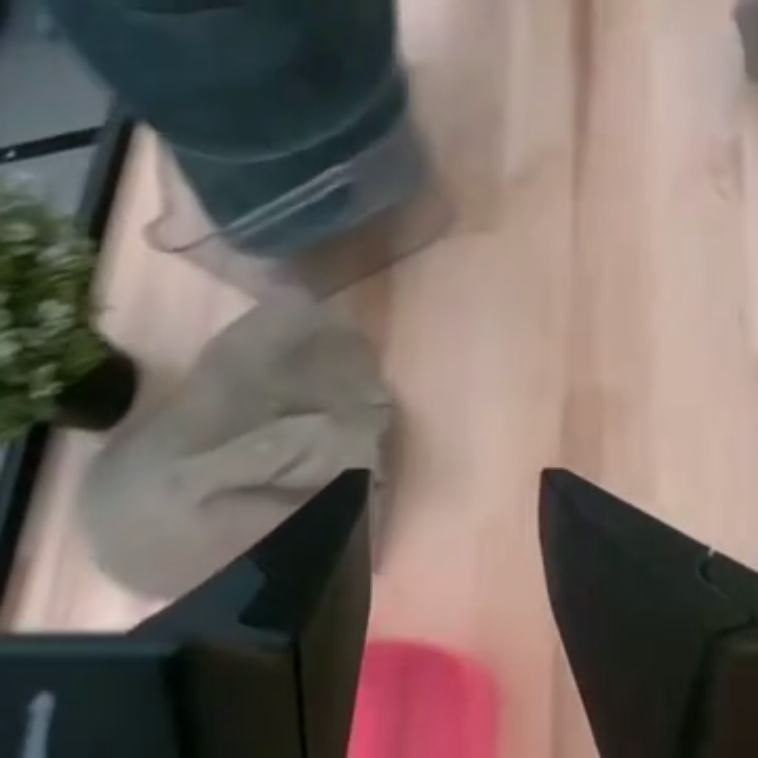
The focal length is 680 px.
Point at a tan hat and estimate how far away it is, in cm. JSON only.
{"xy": [272, 420], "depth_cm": 39.1}
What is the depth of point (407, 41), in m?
0.510
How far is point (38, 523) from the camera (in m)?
0.492
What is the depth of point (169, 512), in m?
0.393
